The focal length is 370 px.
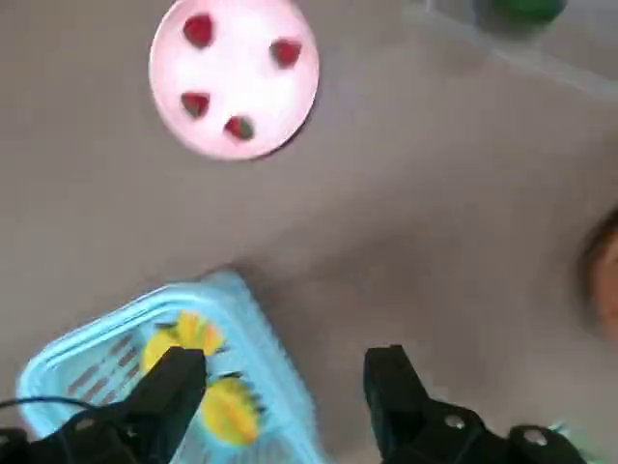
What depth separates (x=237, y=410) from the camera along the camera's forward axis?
1.619 ft

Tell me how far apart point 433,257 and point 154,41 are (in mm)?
443

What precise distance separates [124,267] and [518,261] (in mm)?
547

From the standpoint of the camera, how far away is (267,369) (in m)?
0.36

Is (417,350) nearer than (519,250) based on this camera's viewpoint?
No

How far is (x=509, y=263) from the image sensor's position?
0.52 meters

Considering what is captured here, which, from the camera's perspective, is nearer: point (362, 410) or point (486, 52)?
point (486, 52)

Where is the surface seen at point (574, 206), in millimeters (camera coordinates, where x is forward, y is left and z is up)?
(498, -353, 40)

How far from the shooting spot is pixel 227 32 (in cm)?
44.3

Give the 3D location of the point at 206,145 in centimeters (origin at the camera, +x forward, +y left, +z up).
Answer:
(46.5, 13.2, 11.3)

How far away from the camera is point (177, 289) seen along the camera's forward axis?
1.104 ft

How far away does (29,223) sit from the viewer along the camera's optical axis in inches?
19.79

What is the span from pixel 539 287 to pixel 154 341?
52.7 centimetres

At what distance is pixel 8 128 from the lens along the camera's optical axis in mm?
475

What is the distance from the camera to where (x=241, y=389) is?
517 millimetres

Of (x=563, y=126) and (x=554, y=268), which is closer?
(x=563, y=126)

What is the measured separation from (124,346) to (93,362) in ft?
0.18

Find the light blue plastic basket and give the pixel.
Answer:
(279, 381)
